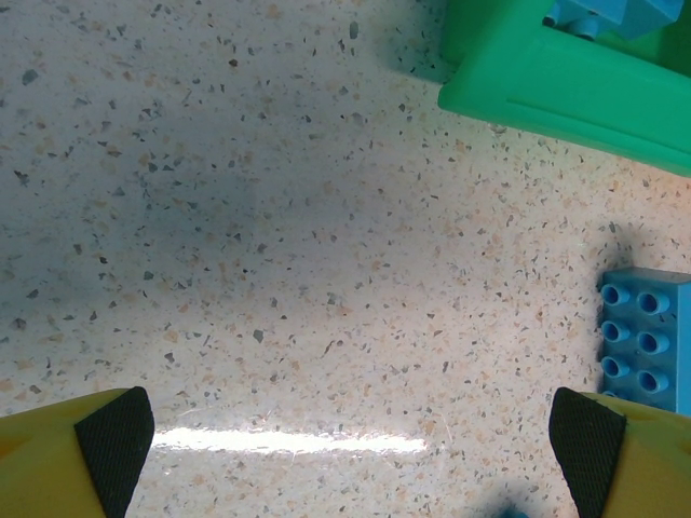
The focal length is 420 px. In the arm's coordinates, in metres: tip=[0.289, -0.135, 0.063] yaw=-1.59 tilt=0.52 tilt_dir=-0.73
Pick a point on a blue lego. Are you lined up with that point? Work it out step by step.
Blue lego: at (645, 340)
Spot straight below the gripper: (297, 346)
Offset right in the picture ≈ 0.135 m
Offset up in the picture ≈ -0.005 m
Picture right, in the arm's axes = (cos(yaw), sin(yaw)) = (cos(-1.59), sin(-1.59)) = (-0.019, -1.000)
Picture up, in the arm's axes = (-sin(yaw), cos(yaw)) = (1.000, -0.019)
Move = offset right × picture right + offset up × picture up = 0.135 × (-0.019, -1.000) + (-0.005) × (1.000, -0.019) = (-0.008, -0.135) m
New position = tip + move = (0.289, -0.135) + (-0.008, -0.135) = (0.281, -0.270) m
Distance to move = √((-0.008)² + (-0.135)²) = 0.135 m
Lined up (within 0.02 m)? 0.135 ≥ 0.02, so no
